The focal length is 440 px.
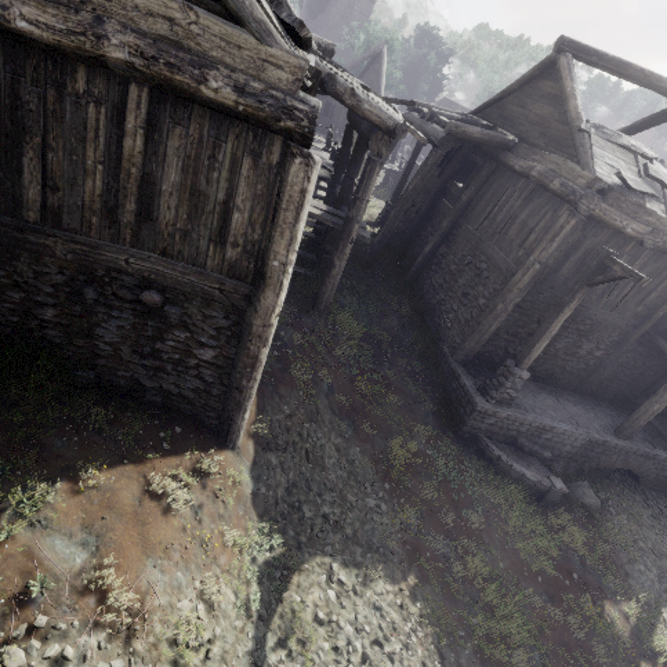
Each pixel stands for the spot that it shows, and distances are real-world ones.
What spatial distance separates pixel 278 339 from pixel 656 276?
11.6m

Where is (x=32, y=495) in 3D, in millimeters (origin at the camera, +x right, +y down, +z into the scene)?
(-3821, 2046, 5132)

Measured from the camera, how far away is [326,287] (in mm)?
12303

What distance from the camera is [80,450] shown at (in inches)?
234

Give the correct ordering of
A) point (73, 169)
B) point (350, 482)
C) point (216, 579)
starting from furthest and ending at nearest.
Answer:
point (350, 482) > point (216, 579) > point (73, 169)

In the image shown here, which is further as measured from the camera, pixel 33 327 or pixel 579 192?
pixel 579 192

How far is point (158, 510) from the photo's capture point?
605cm

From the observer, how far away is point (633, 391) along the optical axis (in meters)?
16.9

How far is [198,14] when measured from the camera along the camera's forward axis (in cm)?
498

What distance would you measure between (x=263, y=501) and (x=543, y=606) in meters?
7.10

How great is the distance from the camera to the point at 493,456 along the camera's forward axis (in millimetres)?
12641

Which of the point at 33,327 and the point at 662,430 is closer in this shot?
the point at 33,327

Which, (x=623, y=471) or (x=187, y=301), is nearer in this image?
(x=187, y=301)

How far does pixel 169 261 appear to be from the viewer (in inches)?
243

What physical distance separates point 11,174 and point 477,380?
41.7 feet

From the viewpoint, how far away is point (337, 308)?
1381 centimetres

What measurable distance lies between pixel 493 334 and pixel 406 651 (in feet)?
30.8

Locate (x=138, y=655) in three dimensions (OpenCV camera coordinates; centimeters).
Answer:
(-227, 374, 470)

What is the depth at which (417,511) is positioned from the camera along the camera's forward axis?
34.3 ft

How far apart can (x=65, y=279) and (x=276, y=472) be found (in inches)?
208

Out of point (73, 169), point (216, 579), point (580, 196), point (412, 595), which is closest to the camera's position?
point (73, 169)

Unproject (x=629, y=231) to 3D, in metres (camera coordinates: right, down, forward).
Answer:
(7.96, -2.73, 13.11)

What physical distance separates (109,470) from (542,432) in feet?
39.2
